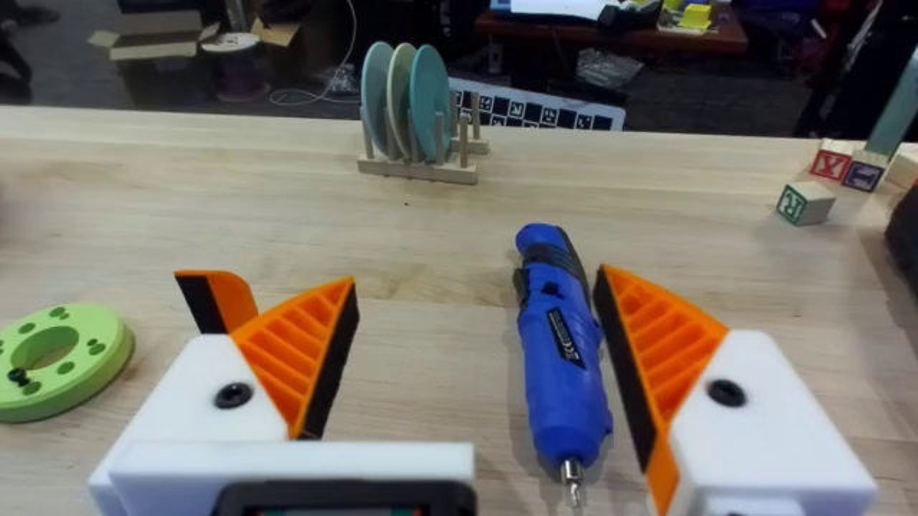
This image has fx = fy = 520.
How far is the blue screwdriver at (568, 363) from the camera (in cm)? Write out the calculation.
Real size ~ 4.3 cm
Edge pixels: (525, 368), (596, 360)
Apparent size = sqrt((596 - 525)**2 + (368 - 360)**2) = 71 px
Depth = focal length * real size / apparent size = 520 * 4.3 / 71 = 31.5 cm
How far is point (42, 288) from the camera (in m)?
0.42
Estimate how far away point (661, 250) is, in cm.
46.1
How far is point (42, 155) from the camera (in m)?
0.59
